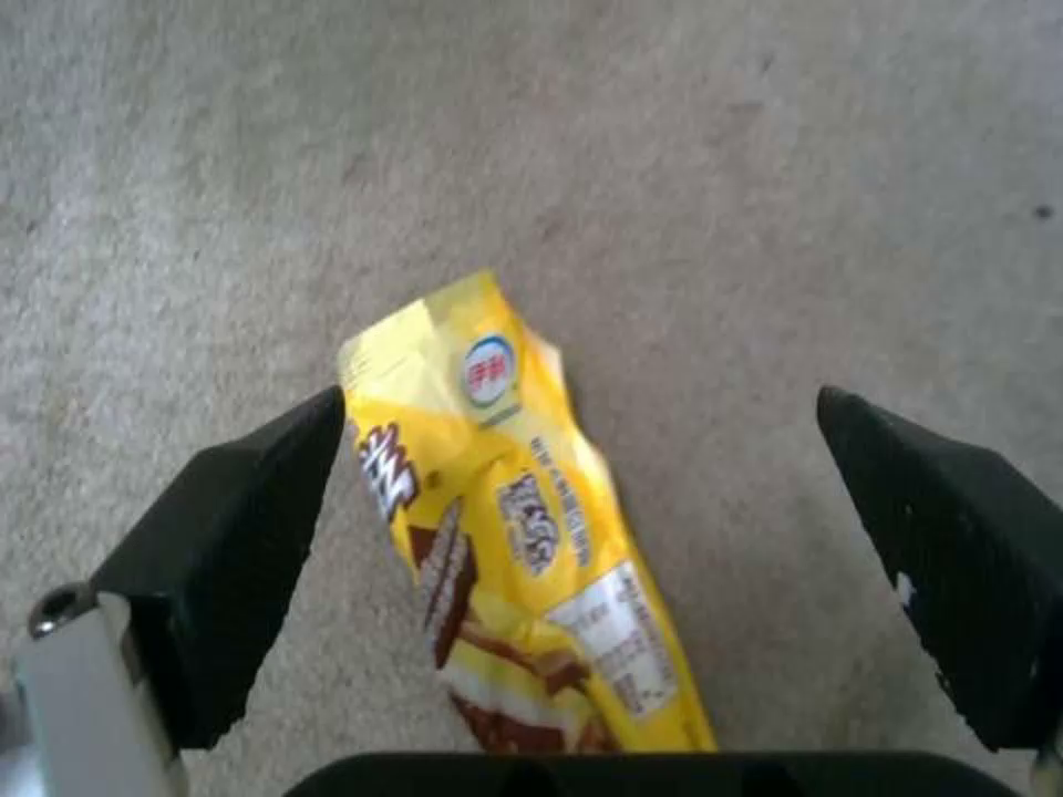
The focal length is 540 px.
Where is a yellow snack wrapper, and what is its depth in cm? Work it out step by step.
Location: (555, 649)
Endpoints: (416, 585), (617, 501)
Apparent size = √((617 - 416)² + (585 - 501)²) = 218 px
Real size ≈ 6.7 cm
Depth = focal length × real size / apparent size = 540 × 6.7 / 218 = 16.6 cm
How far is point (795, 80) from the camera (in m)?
0.211
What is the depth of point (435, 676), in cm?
18.0
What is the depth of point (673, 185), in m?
0.205
